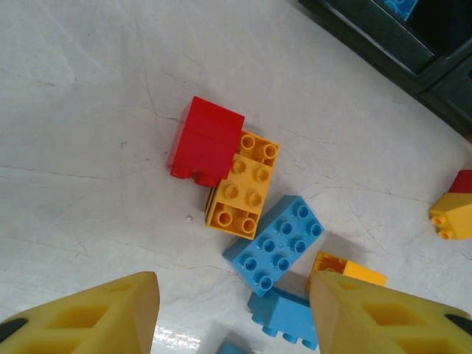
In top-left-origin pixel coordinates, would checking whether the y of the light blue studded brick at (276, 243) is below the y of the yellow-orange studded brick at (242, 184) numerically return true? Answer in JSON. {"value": "no"}
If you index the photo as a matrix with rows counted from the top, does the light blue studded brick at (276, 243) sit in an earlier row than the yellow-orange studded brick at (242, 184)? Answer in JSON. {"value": "no"}
